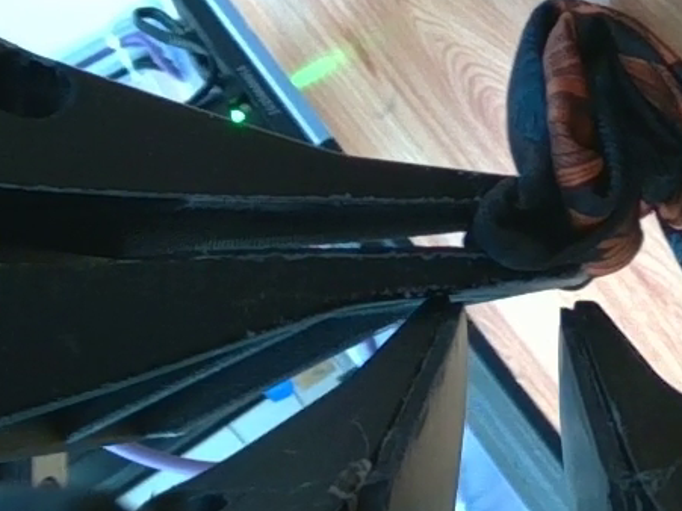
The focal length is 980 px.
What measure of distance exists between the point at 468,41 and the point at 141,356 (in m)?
0.111

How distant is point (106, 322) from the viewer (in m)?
0.118

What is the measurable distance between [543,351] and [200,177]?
0.199 metres

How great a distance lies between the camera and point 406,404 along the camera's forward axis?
0.318 feet

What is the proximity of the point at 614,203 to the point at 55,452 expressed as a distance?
8.5 cm

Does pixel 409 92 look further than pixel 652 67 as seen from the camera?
Yes

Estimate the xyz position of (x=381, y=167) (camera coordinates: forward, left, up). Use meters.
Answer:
(0.135, -0.006, 0.012)

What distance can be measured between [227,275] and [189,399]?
3.7 cm

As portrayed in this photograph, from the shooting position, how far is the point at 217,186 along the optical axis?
0.409ft

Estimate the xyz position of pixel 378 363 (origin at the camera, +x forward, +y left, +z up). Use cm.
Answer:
(10.8, -0.5, -1.2)

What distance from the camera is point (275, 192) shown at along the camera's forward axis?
0.417 feet

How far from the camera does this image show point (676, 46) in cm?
12.7

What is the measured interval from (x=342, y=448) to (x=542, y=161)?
6.1 cm

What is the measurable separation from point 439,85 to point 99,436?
0.125 m

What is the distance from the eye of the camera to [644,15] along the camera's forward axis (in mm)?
130

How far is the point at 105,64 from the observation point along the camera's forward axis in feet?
2.776

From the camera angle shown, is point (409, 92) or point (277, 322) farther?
point (409, 92)

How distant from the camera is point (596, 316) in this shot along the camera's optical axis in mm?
120

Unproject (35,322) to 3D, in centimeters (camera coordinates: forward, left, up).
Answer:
(11.4, 3.2, -0.7)

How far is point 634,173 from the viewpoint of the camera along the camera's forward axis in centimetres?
13.0
